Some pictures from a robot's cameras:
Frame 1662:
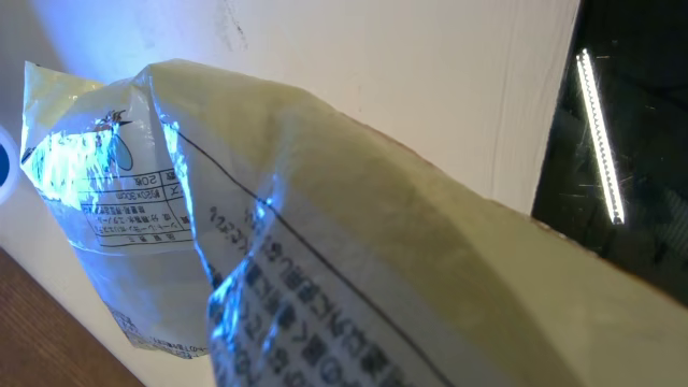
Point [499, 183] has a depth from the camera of 8.9 inches.
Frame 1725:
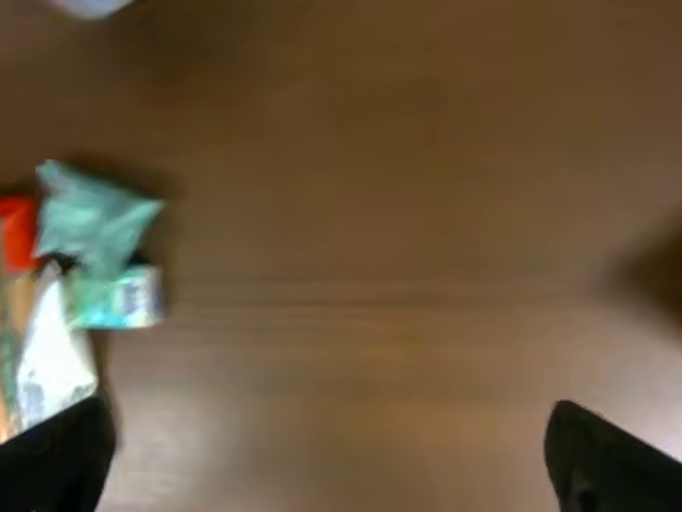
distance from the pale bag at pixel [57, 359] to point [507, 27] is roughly 17.7 inches
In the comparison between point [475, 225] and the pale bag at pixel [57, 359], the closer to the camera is point [475, 225].
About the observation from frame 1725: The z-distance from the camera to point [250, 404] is 15.3 inches.
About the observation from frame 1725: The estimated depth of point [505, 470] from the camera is 13.0 inches.
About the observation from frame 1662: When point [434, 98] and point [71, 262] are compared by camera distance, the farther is point [71, 262].
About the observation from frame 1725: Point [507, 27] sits 11.8 inches from the camera.
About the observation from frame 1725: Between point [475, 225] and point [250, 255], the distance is 6.9 inches.
